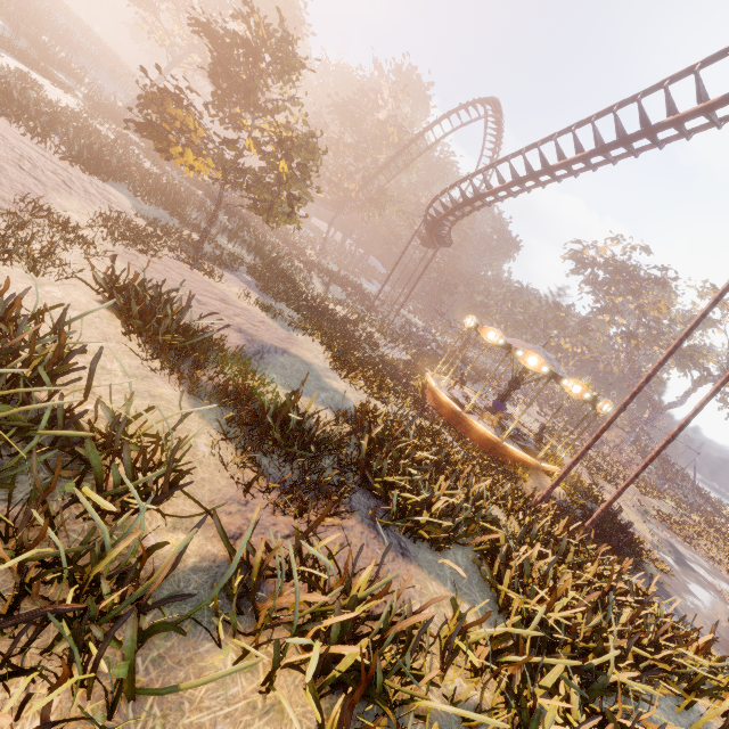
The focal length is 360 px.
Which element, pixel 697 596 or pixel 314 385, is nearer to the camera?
pixel 314 385

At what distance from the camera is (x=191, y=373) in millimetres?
7094

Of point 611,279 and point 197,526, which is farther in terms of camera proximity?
point 611,279

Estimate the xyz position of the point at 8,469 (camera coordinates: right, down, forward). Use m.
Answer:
(-3.58, 1.06, 3.67)

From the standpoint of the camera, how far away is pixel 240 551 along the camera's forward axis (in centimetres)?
336

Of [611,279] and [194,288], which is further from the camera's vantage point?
[611,279]

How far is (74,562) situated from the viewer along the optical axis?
309 cm

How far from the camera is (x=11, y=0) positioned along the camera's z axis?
23.5m

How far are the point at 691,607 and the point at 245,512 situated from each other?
21.5 m

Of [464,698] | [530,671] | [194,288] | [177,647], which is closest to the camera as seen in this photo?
[177,647]

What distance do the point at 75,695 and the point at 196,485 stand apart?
248cm

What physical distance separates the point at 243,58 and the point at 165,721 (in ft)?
44.3

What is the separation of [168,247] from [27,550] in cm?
1228

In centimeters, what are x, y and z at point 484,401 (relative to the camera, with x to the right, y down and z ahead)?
(632, 195, 1916)

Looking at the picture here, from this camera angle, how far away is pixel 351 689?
337 cm

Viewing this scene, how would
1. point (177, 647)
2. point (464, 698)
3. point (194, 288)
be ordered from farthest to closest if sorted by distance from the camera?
point (194, 288)
point (464, 698)
point (177, 647)

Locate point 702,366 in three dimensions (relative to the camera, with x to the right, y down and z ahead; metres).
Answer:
(45.66, 0.23, 49.28)

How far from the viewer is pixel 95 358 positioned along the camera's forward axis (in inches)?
167

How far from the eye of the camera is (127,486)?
3.59 metres

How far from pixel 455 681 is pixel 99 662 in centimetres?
390

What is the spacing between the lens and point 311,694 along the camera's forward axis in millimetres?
3111

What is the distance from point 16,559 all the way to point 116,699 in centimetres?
121

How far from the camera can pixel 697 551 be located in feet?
88.5
